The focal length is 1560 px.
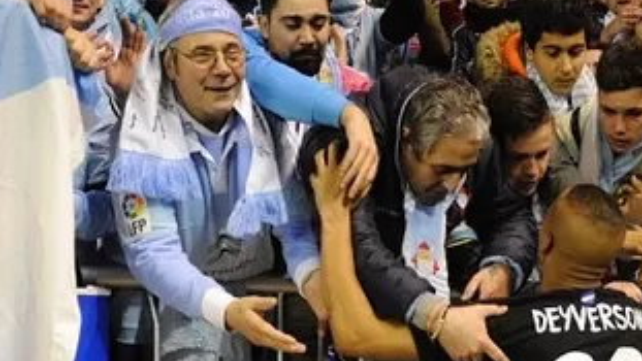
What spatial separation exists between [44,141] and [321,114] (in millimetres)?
879

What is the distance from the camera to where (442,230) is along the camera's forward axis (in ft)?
17.1

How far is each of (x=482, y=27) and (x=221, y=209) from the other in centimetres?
358

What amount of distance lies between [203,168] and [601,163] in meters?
1.68

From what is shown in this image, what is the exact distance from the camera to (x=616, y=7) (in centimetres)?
972

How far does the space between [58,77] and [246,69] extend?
0.70m

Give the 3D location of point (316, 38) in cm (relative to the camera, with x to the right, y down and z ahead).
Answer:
(-1, -51, 564)

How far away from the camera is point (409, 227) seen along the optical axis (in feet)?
16.8

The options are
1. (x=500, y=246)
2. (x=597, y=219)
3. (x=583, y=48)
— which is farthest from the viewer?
(x=583, y=48)

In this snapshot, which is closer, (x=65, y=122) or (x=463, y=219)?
(x=65, y=122)

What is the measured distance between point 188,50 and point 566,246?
1.34 meters

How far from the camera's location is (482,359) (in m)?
4.56

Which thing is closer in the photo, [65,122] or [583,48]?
[65,122]

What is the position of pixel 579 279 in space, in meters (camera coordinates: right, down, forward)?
(0.77, 0.29, 4.63)

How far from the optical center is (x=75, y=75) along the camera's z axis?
5.08 metres

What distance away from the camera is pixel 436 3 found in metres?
9.19

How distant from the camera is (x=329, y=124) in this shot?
4.95 metres

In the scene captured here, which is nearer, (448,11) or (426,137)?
(426,137)

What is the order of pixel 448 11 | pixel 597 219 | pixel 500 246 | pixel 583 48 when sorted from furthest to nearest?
pixel 448 11 > pixel 583 48 > pixel 500 246 > pixel 597 219

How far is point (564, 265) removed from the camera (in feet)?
15.2

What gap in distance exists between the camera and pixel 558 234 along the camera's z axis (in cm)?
463

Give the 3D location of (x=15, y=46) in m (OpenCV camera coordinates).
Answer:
(-0.89, -0.39, 4.66)

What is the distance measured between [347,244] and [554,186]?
4.23 ft
